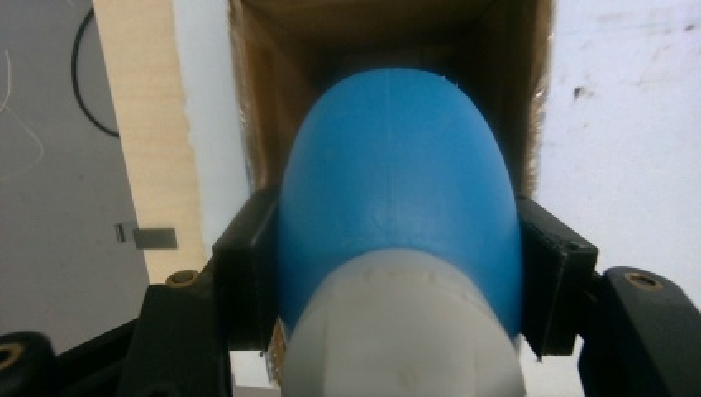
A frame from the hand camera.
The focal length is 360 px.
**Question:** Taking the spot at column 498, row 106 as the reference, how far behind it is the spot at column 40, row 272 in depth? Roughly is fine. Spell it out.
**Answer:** One hundred three centimetres

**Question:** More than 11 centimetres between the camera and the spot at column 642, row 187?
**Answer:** Yes

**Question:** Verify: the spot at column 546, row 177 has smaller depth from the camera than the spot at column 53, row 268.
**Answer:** Yes

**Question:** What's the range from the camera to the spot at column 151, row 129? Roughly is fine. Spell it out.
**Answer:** Thirty-three centimetres

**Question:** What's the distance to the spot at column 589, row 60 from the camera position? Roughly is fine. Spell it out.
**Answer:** Twenty-five centimetres

